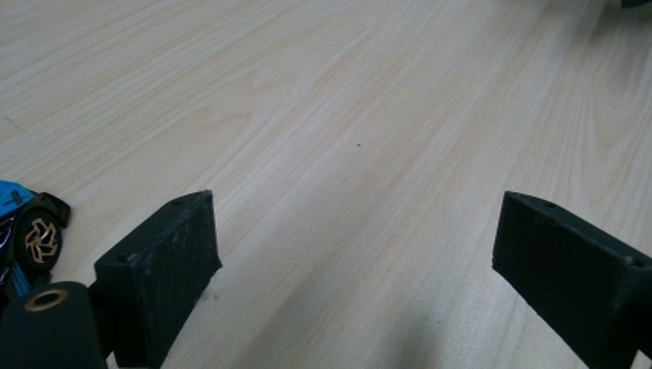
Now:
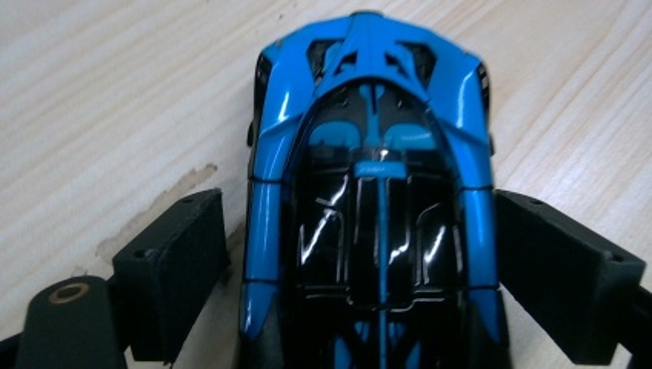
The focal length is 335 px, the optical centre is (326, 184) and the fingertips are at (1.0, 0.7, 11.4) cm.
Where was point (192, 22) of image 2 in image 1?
out of view
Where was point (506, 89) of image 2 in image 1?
[119, 216]
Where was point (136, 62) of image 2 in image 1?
out of view
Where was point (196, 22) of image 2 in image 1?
out of view
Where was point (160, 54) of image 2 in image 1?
out of view
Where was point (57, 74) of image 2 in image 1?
out of view
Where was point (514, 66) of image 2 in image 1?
[131, 196]
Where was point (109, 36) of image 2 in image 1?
out of view
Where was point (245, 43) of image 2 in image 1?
out of view
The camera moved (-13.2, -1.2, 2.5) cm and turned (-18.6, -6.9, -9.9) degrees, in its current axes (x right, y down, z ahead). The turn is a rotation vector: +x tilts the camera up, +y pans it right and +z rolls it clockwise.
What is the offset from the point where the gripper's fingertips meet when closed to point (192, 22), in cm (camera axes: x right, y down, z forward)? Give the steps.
Same point in image 1: out of view, so can't triangulate
Estimated depth ~ 13.0 cm
Right of the camera = (x - centre x) * depth / focal length = (192 - 326) * 13.0 / 335 = -5.2 cm
Down from the camera = (y - centre y) * depth / focal length = (22 - 184) * 13.0 / 335 = -6.3 cm
From the fingertips = (right, down, depth) - fingertips = (-5.2, -6.3, 13.0) - (1.0, 0.7, 11.4) = (-6.2, -7.0, 1.6) cm
Between the fingers? no
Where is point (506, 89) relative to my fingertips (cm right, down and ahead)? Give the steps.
Same point in image 1: (119, 216)
Lens distortion: small
With the camera's turn undone = (119, 216) rotated by (18.6, 6.9, 9.9) degrees = (172, 75)
Parallax in x = 172 - 506 = -334 px
Pixels from centre = 172 - 326 = -154 px
Depth = (focal length * move right - pixels from centre * move ahead) / parallax = (335 * (-13.2) - (-154) * 2.5) / (-334) = (-4422 - (-385)) / (-334) = -4037 / (-334) = 12.1 cm
Right of the camera = (x - centre x) * depth / focal length = (506 - 326) * 12.1 / 335 = 6.5 cm
Down from the camera = (y - centre y) * depth / focal length = (89 - 184) * 12.1 / 335 = -3.4 cm
From the fingertips = (right, down, depth) - fingertips = (6.5, -3.4, 12.1) - (1.0, 0.7, 11.4) = (5.5, -4.1, 0.7) cm
Between the fingers? no
